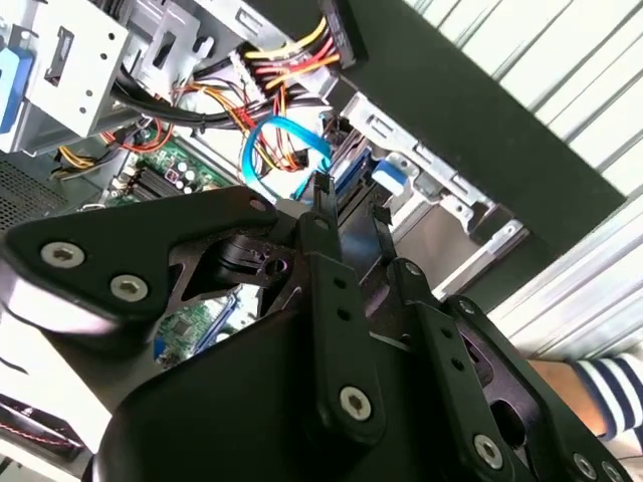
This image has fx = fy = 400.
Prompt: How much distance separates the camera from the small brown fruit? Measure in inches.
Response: not in frame

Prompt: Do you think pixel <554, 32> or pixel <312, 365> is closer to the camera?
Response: pixel <312, 365>

